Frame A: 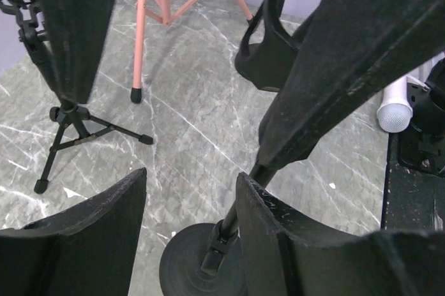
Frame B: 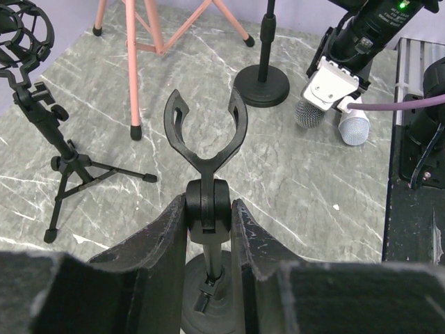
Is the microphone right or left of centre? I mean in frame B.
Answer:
Right
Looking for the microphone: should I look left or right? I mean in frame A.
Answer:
Right
